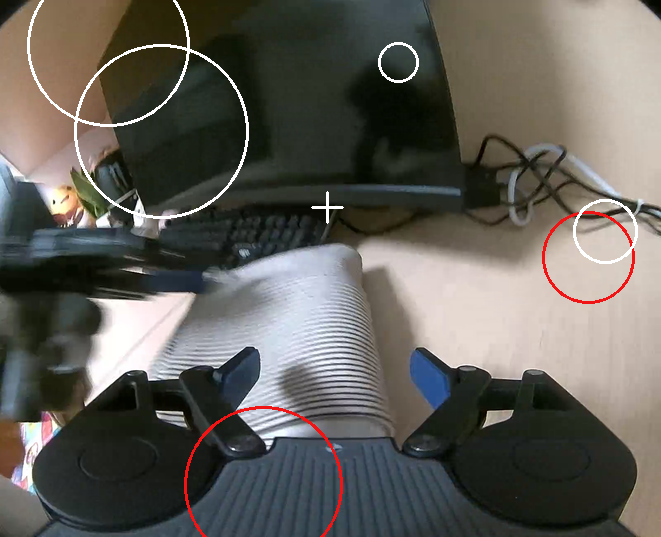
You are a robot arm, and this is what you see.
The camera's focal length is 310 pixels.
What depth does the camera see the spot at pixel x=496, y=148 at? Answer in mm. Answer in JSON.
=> {"estimate_mm": 317}
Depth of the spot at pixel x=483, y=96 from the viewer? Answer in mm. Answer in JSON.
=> {"estimate_mm": 285}
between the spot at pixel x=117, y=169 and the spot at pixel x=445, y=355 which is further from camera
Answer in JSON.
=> {"estimate": "spot at pixel x=117, y=169"}
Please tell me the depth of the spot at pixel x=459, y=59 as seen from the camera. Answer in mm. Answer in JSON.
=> {"estimate_mm": 270}
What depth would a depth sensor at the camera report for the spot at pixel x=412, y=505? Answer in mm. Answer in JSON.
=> {"estimate_mm": 40}
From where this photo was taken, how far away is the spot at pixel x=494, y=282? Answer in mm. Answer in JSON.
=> {"estimate_mm": 246}
